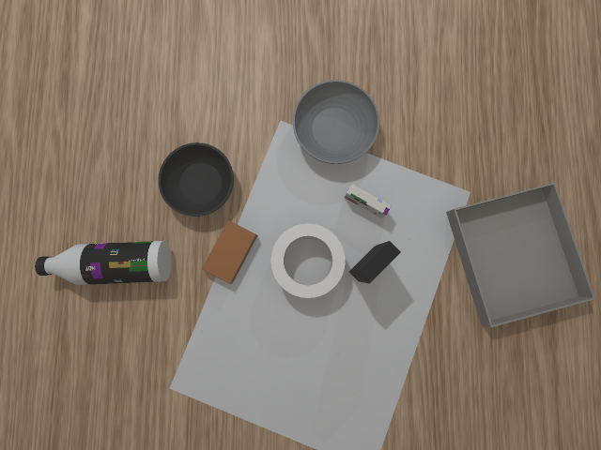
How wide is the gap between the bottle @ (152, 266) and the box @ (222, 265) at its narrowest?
0.056 meters.
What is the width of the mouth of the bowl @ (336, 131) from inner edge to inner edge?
0.135 meters.
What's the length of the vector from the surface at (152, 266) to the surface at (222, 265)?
0.104 meters.
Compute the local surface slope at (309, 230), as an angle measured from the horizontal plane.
0°.
